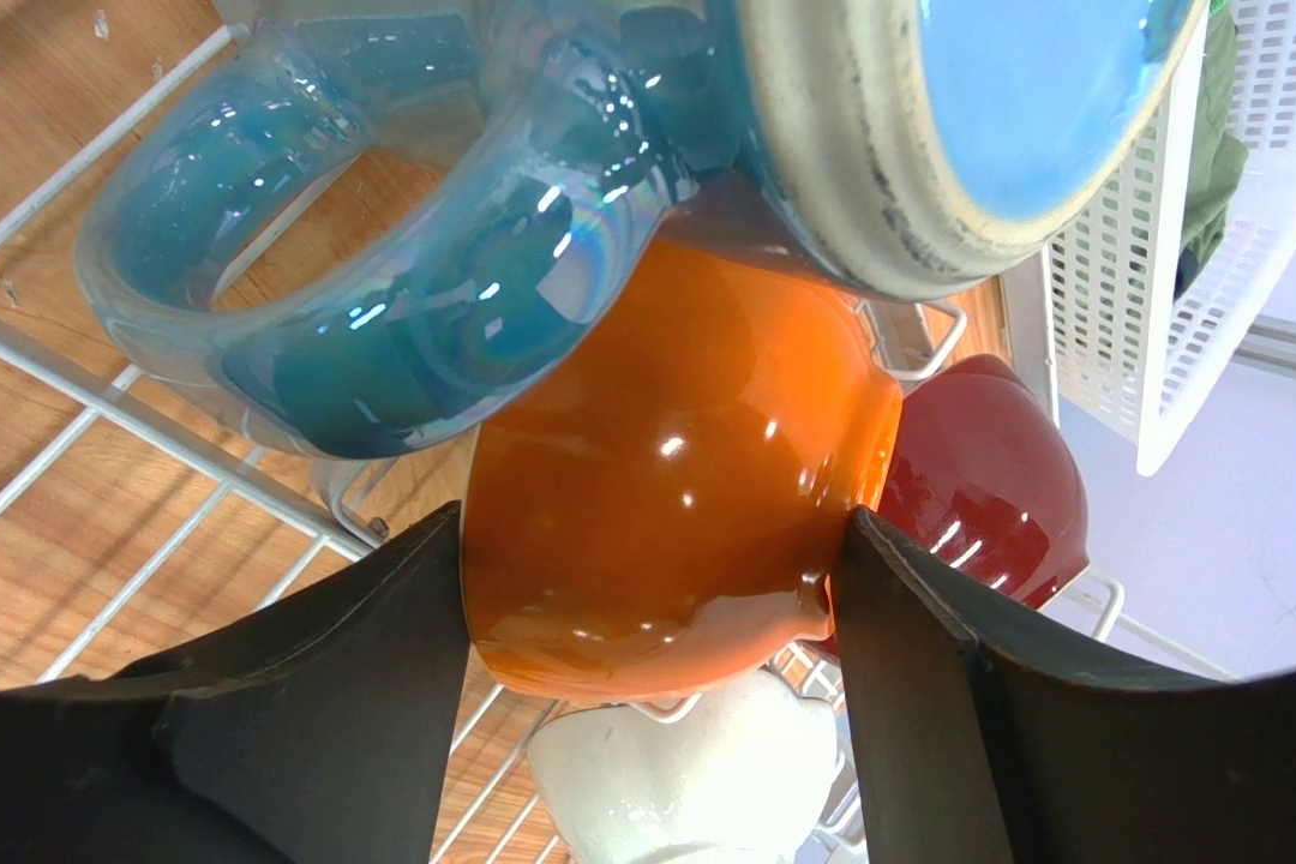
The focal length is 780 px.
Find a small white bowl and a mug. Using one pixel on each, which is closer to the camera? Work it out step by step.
Small white bowl: pixel (693, 790), depth: about 20.7 cm
Mug: pixel (618, 115), depth: about 6.1 cm
Comparison: 6.1 < 20.7
Closer: mug
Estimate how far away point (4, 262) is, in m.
0.148
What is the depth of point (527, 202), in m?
0.061
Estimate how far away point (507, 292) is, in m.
0.062
